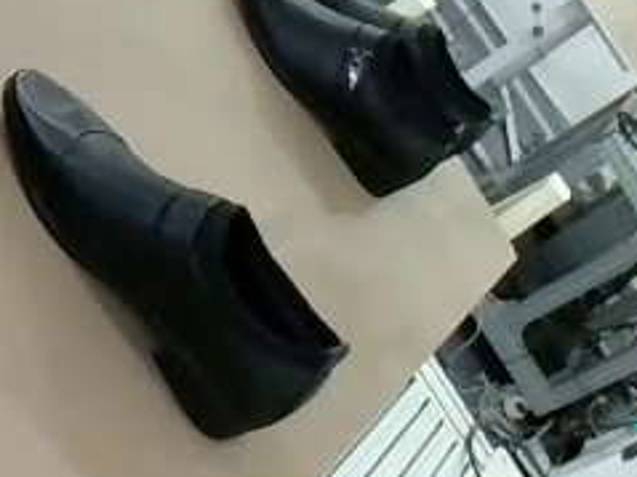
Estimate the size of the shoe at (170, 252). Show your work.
Actual size ≈ 26.8 cm
Endpoints: (35, 72), (290, 411)
Size in pixels = √((290 − 35)² + (411 − 72)²) = 424 px
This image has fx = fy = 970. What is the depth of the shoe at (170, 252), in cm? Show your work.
Depth = focal length × actual size / size in pixels = 970 × 26.8 / 424 = 61.3 cm
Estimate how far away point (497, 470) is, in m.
1.100
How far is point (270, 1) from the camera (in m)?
0.873
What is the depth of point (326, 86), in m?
0.863
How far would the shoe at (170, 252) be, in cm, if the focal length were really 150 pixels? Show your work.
Depth = focal length × actual size / size in pixels = 150 × 26.8 / 424 = 9.5 cm
